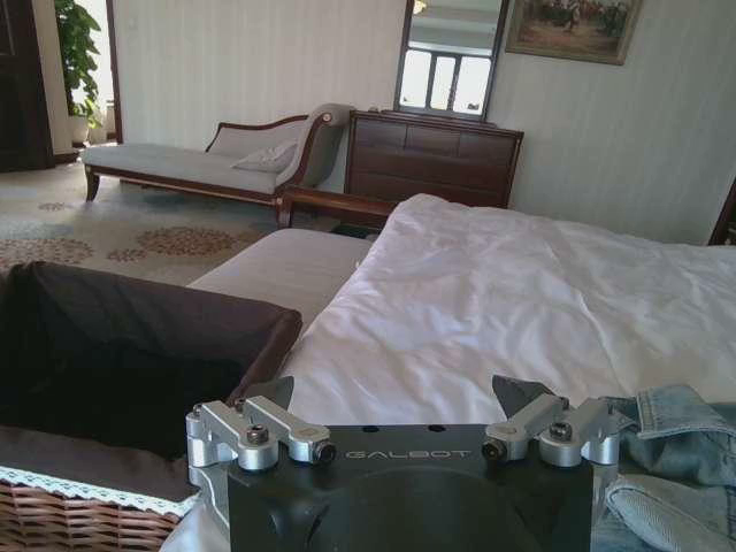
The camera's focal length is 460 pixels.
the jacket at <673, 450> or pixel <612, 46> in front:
jacket at <673, 450>
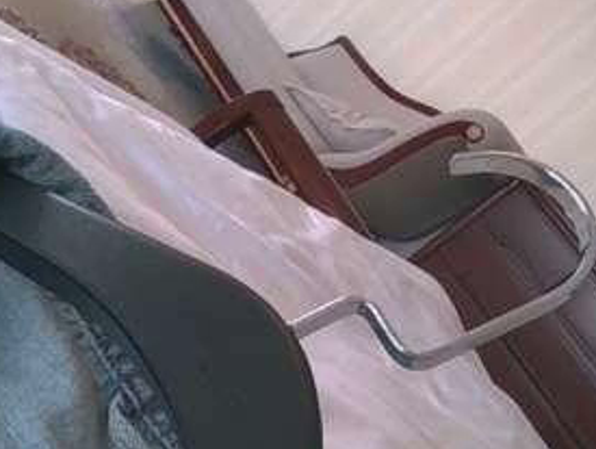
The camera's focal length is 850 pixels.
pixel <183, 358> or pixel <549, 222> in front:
pixel <183, 358>
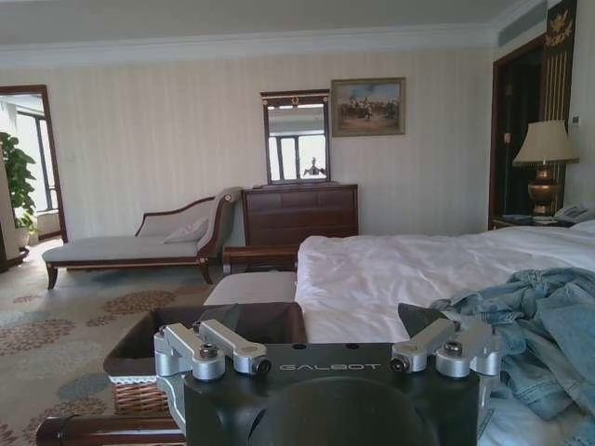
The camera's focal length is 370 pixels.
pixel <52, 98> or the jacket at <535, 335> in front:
jacket at <535, 335>
